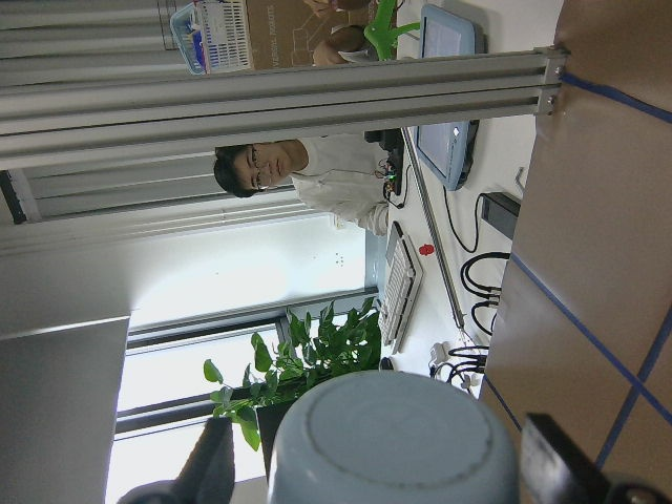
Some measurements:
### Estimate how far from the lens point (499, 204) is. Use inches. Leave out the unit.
30.3

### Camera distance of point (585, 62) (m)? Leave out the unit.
0.480

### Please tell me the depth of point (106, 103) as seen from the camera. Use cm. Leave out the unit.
41.2

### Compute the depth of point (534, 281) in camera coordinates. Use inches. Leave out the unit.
24.5

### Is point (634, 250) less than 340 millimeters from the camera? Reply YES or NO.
NO

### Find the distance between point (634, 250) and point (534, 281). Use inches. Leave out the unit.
6.8

